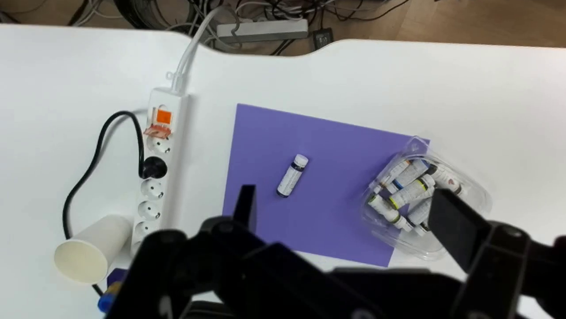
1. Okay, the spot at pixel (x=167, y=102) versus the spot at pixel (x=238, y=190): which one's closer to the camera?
the spot at pixel (x=167, y=102)
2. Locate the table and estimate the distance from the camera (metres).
(x=508, y=106), 0.523 m
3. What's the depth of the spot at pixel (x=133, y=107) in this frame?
0.542 m
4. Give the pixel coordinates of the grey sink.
no grey sink in view
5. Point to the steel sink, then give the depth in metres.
not in the image
